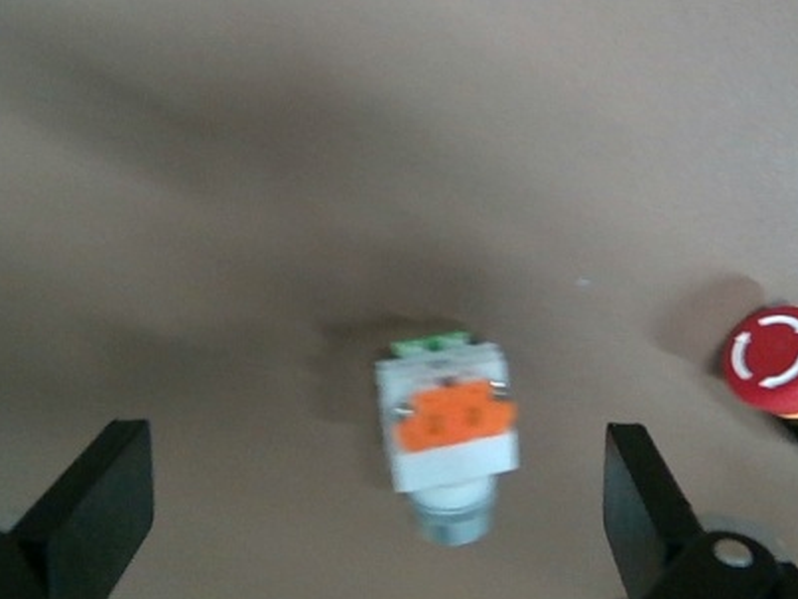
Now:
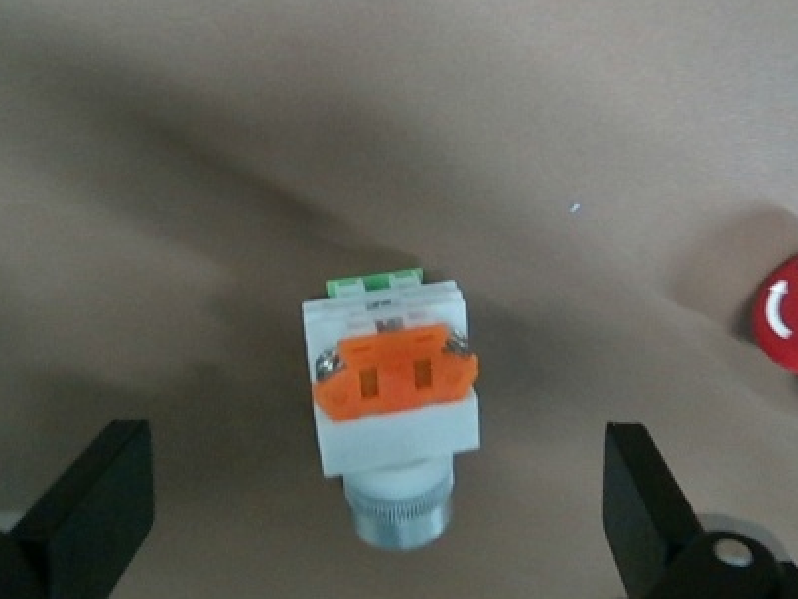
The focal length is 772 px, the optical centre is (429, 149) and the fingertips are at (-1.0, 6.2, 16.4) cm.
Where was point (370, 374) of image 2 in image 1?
[433, 417]
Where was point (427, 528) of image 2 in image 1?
[472, 530]
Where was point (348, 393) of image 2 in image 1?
[416, 432]
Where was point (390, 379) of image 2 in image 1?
[448, 421]
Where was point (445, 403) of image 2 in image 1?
[490, 437]
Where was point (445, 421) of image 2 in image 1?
[489, 450]
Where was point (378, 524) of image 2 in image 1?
[434, 527]
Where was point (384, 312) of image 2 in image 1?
[442, 370]
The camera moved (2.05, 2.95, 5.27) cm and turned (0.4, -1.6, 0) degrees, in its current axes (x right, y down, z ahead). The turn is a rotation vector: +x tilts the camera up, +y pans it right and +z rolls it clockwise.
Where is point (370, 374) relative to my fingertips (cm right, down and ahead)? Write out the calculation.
In image 1: (433, 417)
Lens distortion: small
Corrected for the turn = (433, 417) rotated by (-0.4, 1.6, 0) degrees = (455, 423)
Shift in x = 455 − 370 = 85 px
Pixels from centre = 455 − 429 = 26 px
Depth = (focal length × move right − pixels from centre × move ahead) ÷ shift = (772 × 2.05 − 26 × 5.27) ÷ 85 = (1582.6 − 137.02) ÷ 85 = 1445.58 ÷ 85 = 17.0 cm
Right of the camera = (x − centre x) × depth ÷ focal length = (370 − 429) × 17.0 ÷ 772 = -1.3 cm
Down from the camera = (y − centre y) × depth ÷ focal length = (374 − 149) × 17.0 ÷ 772 = 5.0 cm
From the fingertips = (right, down, depth) − fingertips = (-1.3, 5.0, 17.0) − (-1.0, 6.2, 16.4) = (-0.3, -1.2, 0.6) cm
Between the fingers? maybe
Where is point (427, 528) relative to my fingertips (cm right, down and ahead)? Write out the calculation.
In image 1: (472, 530)
Lens distortion: small
Corrected for the turn = (472, 530) rotated by (-0.4, 1.6, 0) degrees = (494, 537)
Shift in x = 494 − 427 = 67 px
Pixels from centre = 494 − 429 = 65 px
Depth = (focal length × move right − pixels from centre × move ahead) ÷ shift = (772 × 2.05 − 65 × 5.27) ÷ 67 = (1582.6 − 342.55) ÷ 67 = 1240.05 ÷ 67 = 18.5 cm
Right of the camera = (x − centre x) × depth ÷ focal length = (427 − 429) × 18.5 ÷ 772 = 0.0 cm
Down from the camera = (y − centre y) × depth ÷ focal length = (528 − 149) × 18.5 ÷ 772 = 9.1 cm
From the fingertips = (right, down, depth) − fingertips = (0.0, 9.1, 18.5) − (-1.0, 6.2, 16.4) = (1.0, 2.9, 2.1) cm
Between the fingers? no
